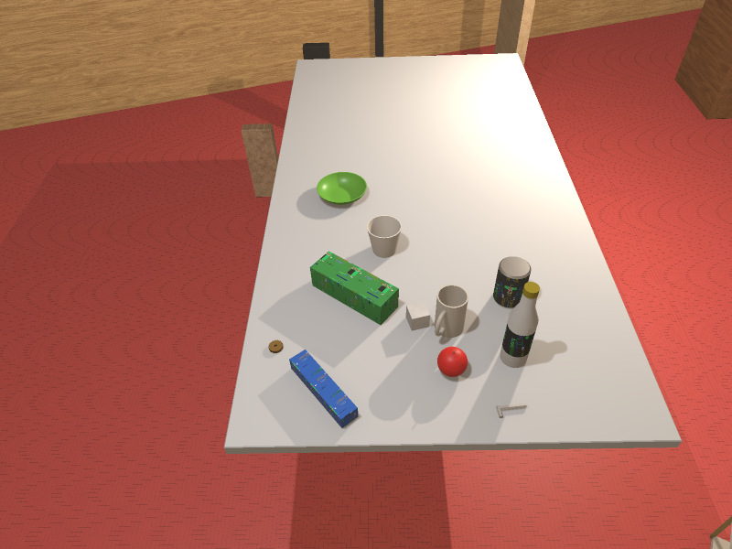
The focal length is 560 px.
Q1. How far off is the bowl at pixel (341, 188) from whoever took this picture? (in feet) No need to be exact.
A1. 6 feet

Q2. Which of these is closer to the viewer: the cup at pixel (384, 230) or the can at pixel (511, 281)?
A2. The can

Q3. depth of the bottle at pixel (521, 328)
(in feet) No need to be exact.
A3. 4 feet

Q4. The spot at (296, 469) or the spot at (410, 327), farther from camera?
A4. The spot at (296, 469)

